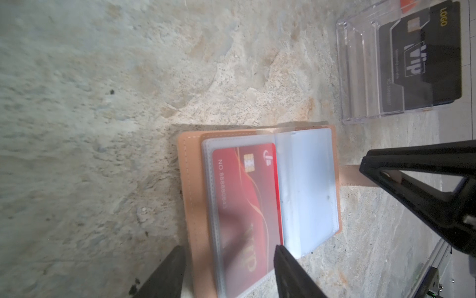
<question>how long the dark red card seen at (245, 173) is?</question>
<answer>3.2 inches</answer>
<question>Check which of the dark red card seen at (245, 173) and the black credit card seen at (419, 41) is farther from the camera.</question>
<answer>The black credit card</answer>
